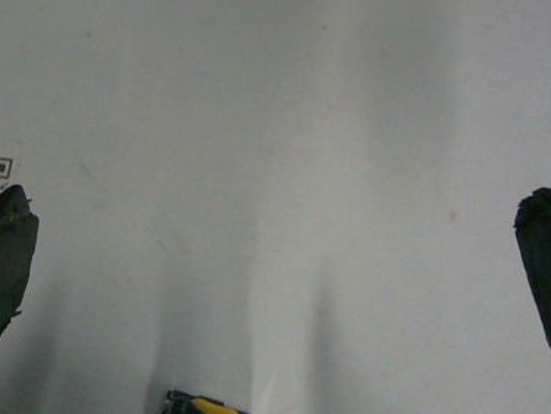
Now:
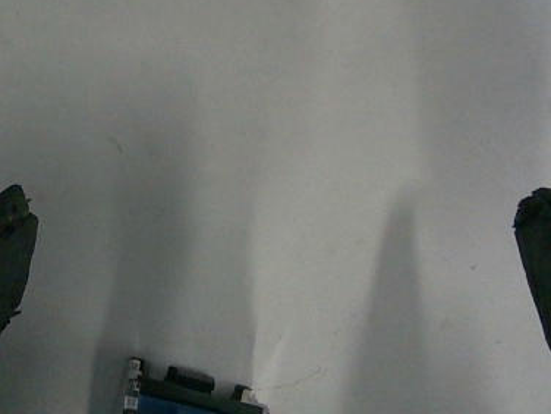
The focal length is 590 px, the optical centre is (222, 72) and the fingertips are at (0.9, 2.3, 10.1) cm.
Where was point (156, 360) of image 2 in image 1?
[188, 392]
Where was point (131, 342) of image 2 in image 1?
[171, 380]
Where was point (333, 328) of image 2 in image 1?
[305, 372]
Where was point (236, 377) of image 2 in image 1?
[240, 406]
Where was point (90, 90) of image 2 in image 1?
[146, 211]
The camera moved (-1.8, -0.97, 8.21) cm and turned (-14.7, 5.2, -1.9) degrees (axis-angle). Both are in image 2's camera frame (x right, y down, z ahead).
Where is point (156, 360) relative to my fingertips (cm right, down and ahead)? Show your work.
Same point in image 1: (188, 392)
Lens distortion: small
With the camera's turn undone = (188, 392) rotated by (14.7, -5.2, 1.9) degrees = (132, 217)
Disparity in y = 217 - 360 = -143 px
Pixels from centre = 217 - 72 = 145 px
Depth = (focal length * move down - pixels from centre * move ahead) / disparity = (590 * (-0.97) - 145 * 8.21) / (-143) = (-572.3 - 1190.45) / (-143) = -1762.75 / (-143) = 12.3 cm
Right of the camera = (x - centre x) * depth / focal length = (156 - 222) * 12.3 / 590 = -1.4 cm
Down from the camera = (y - centre y) * depth / focal length = (360 - 72) * 12.3 / 590 = 6.0 cm
From the fingertips = (right, down, depth) - fingertips = (-1.4, 6.0, 12.3) - (0.9, 2.3, 10.1) = (-2.3, 3.7, 2.2) cm
Would the fingertips close on that exact spot? no
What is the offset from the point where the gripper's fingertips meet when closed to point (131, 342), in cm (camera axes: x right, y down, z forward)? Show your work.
Same point in image 1: (171, 380)
Lens distortion: small
With the camera's turn undone = (171, 380) rotated by (14.7, -5.2, 1.9) degrees = (116, 207)
Disparity in y = 207 - 342 = -135 px
Pixels from centre = 207 - 72 = 135 px
Depth = (focal length * move down - pixels from centre * move ahead) / disparity = (590 * (-0.97) - 135 * 8.21) / (-135) = (-572.3 - 1108.35) / (-135) = -1680.65 / (-135) = 12.4 cm
Right of the camera = (x - centre x) * depth / focal length = (131 - 222) * 12.4 / 590 = -1.9 cm
Down from the camera = (y - centre y) * depth / focal length = (342 - 72) * 12.4 / 590 = 5.7 cm
From the fingertips = (right, down, depth) - fingertips = (-1.9, 5.7, 12.4) - (0.9, 2.3, 10.1) = (-2.8, 3.4, 2.3) cm
Would the fingertips close on that exact spot? no
